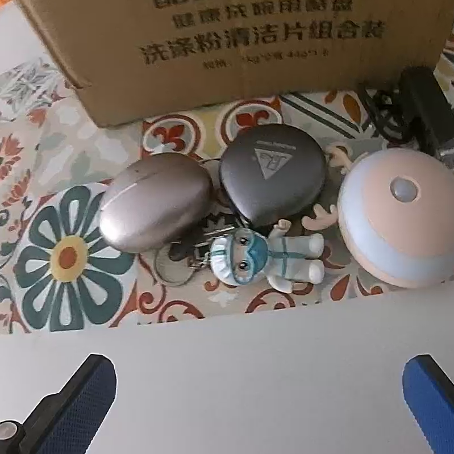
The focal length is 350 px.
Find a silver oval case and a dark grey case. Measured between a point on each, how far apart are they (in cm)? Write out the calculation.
Silver oval case: at (155, 209), depth ≈ 16.1 cm
Dark grey case: at (272, 182), depth ≈ 15.9 cm
Offset across the image ≈ 5.7 cm
Depth offset = 16.1 - 15.9 = 0.2 cm
Distance = sqrt(offset across the image^2 + depth offset^2) = sqrt(5.7^2 + 0.2^2) = 5.7 cm
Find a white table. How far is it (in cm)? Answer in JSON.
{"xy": [263, 384], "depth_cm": 15.5}
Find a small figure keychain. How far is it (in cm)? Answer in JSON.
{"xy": [263, 259], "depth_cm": 14.9}
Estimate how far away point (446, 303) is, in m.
0.159
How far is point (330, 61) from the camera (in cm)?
17.9
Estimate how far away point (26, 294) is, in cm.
18.0
